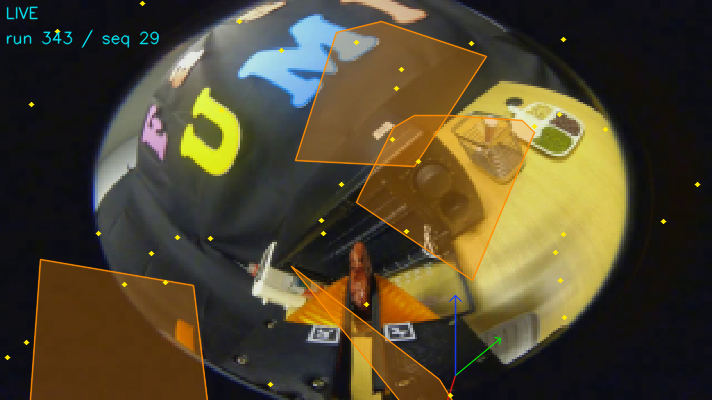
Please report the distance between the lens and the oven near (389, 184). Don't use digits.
one hundred fifty-eight millimetres
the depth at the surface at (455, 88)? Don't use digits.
three hundred forty-two millimetres
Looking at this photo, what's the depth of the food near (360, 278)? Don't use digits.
one hundred nine millimetres
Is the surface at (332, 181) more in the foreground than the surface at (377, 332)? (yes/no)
no
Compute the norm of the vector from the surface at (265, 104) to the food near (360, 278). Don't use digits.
five hundred twenty-one millimetres
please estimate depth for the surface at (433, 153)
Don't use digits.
one hundred forty millimetres
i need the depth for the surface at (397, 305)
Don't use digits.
ninety millimetres
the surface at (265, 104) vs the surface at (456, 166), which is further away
the surface at (265, 104)
